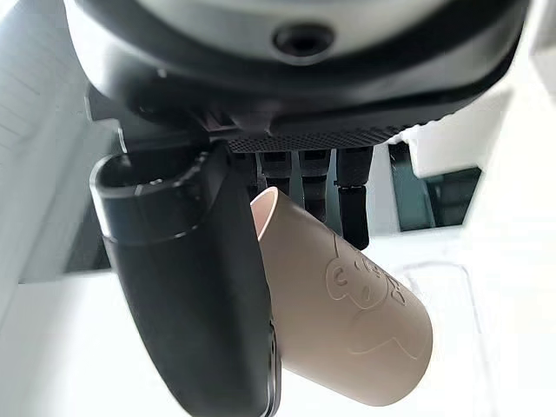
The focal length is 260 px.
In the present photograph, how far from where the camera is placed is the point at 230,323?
0.064 metres

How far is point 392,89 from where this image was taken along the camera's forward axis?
0.158 ft

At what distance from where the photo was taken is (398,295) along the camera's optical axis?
0.129 metres

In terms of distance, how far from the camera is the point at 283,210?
0.104 m

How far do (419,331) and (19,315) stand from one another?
197.8 cm

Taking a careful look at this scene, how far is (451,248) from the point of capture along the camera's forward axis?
2.279 feet

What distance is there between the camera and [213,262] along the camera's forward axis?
0.190ft

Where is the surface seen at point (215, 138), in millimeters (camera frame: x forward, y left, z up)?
(60, 14, 18)

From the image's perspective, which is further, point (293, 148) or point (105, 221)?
point (293, 148)

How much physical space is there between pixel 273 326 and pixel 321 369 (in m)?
0.039

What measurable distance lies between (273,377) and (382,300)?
6.4cm

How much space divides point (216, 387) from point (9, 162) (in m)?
2.196

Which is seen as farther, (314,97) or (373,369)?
(373,369)

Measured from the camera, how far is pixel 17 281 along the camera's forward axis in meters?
1.520

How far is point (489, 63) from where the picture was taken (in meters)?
0.048

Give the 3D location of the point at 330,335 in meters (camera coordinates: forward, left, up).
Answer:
(0.110, -0.023, -0.050)
